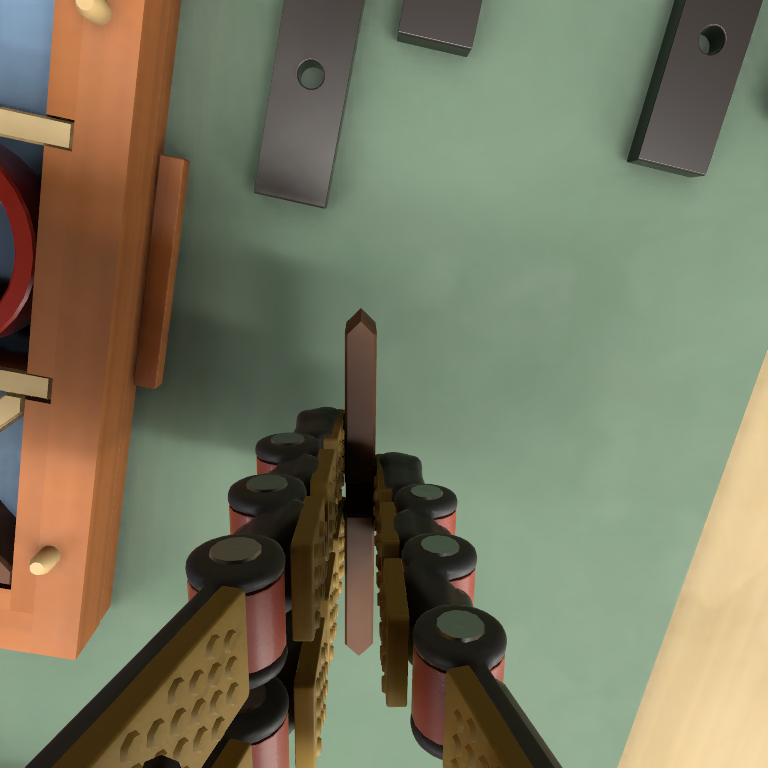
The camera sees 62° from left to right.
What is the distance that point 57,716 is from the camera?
0.893 feet

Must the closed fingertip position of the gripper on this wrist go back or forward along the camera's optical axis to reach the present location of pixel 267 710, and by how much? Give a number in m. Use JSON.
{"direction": "back", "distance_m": 0.064}

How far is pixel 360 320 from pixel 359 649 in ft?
0.307

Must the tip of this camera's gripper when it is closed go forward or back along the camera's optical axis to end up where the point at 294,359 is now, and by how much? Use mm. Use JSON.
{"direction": "forward", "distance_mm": 71}

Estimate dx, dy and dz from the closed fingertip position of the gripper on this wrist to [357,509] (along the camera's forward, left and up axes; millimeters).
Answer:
(9, 1, -2)

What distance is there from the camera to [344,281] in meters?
0.230

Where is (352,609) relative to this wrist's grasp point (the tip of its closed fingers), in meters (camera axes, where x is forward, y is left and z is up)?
(0.013, 0.002, -0.030)

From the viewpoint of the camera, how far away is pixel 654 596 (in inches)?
10.39

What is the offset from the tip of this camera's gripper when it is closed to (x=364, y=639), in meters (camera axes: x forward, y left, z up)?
(0.015, -0.001, -0.039)

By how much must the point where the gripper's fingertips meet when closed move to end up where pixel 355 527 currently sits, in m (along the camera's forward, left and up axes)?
(0.007, 0.001, -0.006)

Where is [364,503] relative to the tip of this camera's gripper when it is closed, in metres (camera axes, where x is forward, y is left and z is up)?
(0.013, -0.001, -0.001)

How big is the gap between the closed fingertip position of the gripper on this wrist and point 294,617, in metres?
0.061

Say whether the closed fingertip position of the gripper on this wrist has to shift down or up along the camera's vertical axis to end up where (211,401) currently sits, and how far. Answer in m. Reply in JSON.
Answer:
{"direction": "up", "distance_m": 0.026}

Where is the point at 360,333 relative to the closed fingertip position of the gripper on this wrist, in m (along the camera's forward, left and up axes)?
(-0.006, -0.001, 0.045)

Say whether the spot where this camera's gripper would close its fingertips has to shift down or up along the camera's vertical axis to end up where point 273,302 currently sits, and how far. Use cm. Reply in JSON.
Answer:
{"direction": "up", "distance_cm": 6.2}

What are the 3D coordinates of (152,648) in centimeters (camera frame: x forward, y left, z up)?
(7.7, 2.8, -3.2)

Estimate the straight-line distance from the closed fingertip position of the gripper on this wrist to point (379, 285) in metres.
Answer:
0.094

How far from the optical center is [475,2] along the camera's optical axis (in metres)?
0.199
